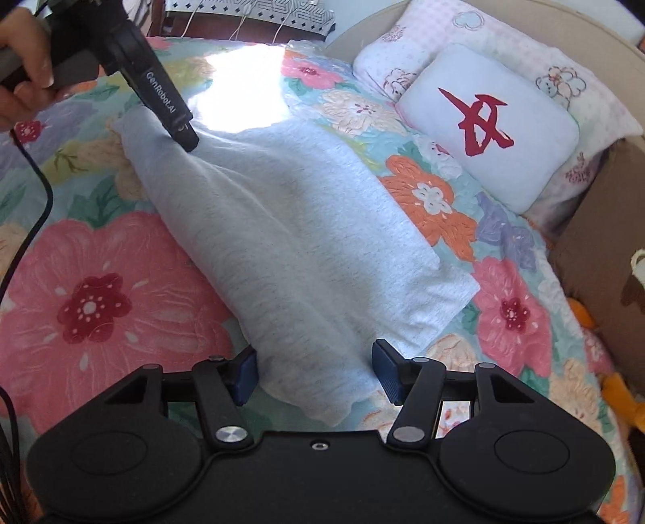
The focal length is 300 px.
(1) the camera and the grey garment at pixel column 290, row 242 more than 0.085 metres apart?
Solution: yes
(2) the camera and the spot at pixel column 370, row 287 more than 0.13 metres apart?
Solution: yes
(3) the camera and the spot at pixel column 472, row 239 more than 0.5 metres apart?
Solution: no
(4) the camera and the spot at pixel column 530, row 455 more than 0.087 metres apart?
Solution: no
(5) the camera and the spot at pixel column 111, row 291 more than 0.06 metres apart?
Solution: yes
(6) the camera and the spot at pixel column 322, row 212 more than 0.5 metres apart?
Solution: no
